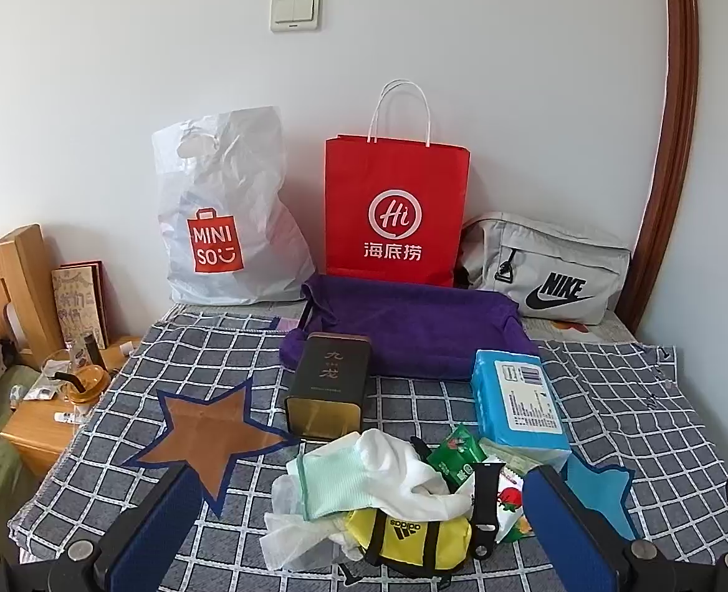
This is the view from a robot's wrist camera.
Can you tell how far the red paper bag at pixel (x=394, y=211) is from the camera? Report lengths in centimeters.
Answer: About 61.2 centimeters
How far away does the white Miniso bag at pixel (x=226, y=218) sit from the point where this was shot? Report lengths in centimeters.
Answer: About 52.6 centimeters
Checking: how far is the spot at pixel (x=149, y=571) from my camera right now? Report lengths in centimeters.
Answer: About 6.2 centimeters
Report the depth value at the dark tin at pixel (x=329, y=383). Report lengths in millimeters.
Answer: About 385 millimeters
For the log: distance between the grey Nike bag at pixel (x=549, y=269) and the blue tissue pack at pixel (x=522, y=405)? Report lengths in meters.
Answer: About 0.342 meters
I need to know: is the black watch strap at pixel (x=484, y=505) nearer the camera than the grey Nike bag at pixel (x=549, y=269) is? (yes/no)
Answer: Yes
